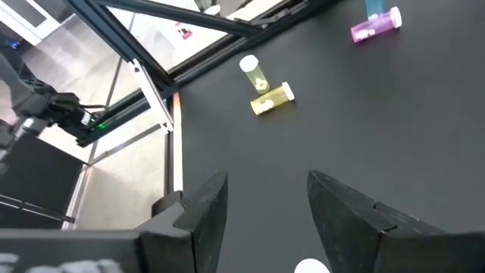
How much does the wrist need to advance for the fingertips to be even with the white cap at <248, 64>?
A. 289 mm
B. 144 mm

A. 289 mm

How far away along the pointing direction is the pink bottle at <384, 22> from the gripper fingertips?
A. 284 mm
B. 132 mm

A. 284 mm

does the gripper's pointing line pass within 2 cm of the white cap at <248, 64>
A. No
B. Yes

A. No

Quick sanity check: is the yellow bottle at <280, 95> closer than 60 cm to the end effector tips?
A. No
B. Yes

B. Yes

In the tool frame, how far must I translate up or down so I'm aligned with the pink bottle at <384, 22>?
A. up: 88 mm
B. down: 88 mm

A. up: 88 mm

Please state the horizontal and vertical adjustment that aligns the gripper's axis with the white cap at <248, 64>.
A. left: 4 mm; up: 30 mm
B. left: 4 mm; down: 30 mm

A. left: 4 mm; up: 30 mm

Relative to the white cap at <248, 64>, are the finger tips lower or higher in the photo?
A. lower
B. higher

A. lower

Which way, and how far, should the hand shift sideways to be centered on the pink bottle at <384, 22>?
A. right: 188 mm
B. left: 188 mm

A. right: 188 mm

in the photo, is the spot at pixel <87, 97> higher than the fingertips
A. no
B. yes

B. yes

